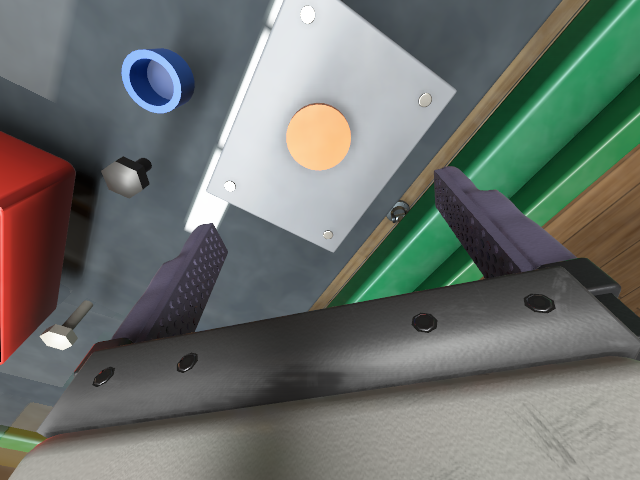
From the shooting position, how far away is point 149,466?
0.05m

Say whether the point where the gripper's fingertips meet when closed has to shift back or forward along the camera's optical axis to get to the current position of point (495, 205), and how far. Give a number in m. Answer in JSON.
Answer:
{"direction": "back", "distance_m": 0.049}

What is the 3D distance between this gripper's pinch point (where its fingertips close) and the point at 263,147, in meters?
0.13

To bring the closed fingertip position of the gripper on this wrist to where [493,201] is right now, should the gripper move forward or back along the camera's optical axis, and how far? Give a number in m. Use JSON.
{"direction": "back", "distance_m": 0.047}

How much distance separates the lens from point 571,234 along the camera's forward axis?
129.9 centimetres

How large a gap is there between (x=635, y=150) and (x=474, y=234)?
151.3cm

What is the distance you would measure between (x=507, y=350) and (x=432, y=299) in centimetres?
1.6

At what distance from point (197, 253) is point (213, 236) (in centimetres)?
1.9

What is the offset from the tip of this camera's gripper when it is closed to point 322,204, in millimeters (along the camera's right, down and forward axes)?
(1, -20, 131)

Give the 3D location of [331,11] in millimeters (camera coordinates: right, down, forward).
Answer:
(8, -154, 201)

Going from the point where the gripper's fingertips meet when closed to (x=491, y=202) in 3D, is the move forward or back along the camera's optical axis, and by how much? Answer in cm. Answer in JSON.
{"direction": "back", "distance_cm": 4.7}

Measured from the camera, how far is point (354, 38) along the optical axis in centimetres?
21.0

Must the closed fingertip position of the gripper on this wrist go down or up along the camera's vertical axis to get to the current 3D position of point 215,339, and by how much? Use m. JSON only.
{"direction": "down", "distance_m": 0.036}

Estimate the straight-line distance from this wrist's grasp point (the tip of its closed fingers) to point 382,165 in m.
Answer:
0.13

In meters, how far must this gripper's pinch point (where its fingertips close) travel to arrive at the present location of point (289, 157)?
0.12

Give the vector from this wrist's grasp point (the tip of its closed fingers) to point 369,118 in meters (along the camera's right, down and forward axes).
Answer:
(0.038, -0.084, 0.088)

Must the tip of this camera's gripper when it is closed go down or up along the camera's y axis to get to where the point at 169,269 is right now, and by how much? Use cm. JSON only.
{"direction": "down", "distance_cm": 2.5}

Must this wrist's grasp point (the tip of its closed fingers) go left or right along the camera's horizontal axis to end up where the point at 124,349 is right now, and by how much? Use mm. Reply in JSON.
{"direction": "left", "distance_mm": 49}

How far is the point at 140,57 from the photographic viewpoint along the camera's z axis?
0.20 metres

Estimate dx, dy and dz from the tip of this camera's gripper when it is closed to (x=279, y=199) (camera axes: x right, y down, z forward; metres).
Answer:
(-0.039, -0.025, 0.128)
